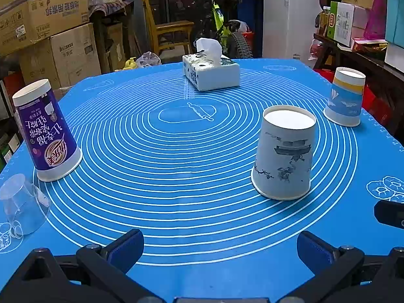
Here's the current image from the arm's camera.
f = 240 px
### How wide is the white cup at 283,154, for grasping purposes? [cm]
Probably around 5.4 centimetres.

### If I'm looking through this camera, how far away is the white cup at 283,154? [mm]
213 millimetres.

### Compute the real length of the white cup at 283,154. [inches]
Approximately 3.8 inches.

